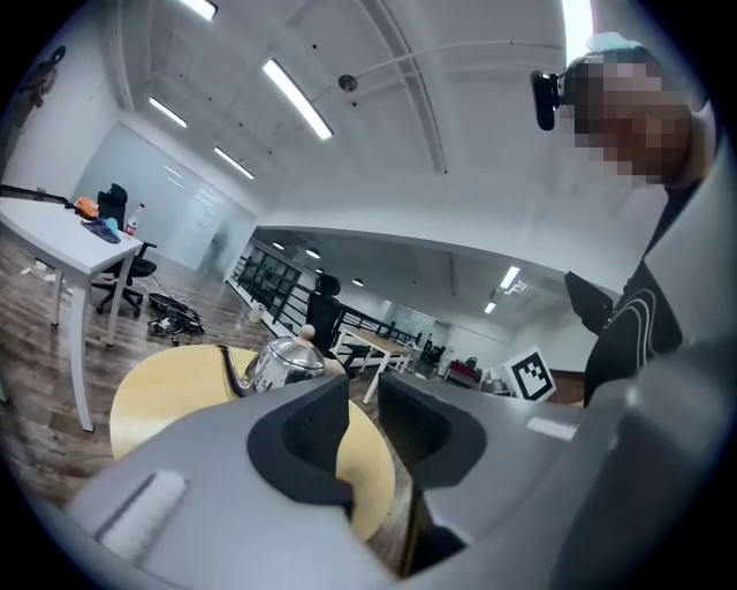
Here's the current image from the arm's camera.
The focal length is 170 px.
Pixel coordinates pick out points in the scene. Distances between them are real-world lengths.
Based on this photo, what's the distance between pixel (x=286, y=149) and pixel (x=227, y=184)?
Somewhere around 213.6cm.
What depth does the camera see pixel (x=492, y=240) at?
I'd estimate 166.9cm.
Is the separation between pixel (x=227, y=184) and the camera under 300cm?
Nope
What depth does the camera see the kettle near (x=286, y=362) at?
23.2cm, roughly.
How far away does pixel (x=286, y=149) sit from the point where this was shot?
Close to 314.5cm.
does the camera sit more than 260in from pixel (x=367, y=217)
Nope
